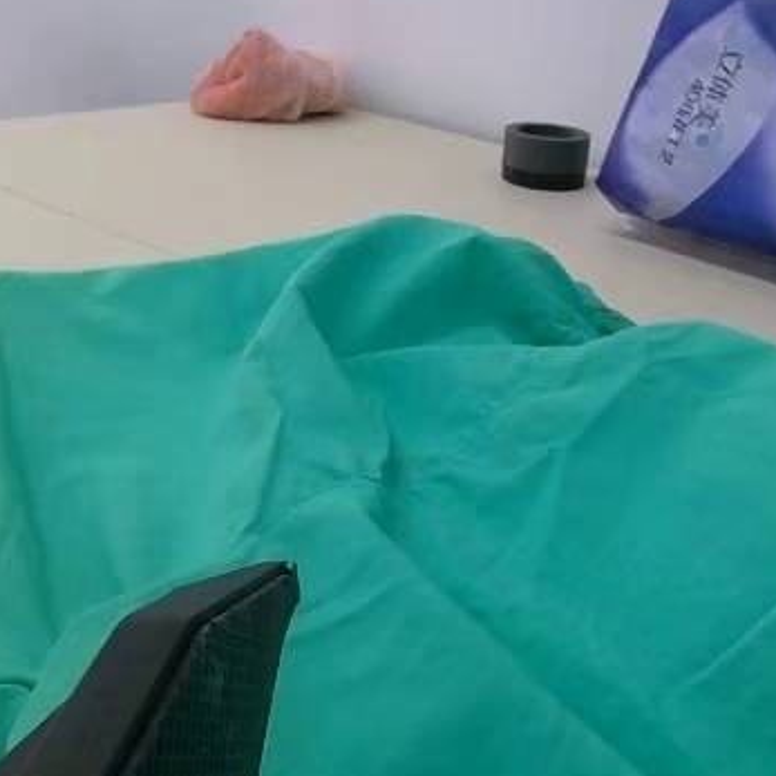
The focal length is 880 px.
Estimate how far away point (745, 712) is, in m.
0.181
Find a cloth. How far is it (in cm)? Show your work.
Position in the image: (260, 81)
Edge pixels: (207, 73), (342, 78)
Size in pixels = √((342 - 207)² + (78 - 73)²) = 135 px
Actual size ≈ 11.7 cm
Depth = focal length · actual size / size in pixels = 880 · 11.7 / 135 = 76.3 cm
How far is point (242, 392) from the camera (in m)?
0.266
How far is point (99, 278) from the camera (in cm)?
31.7
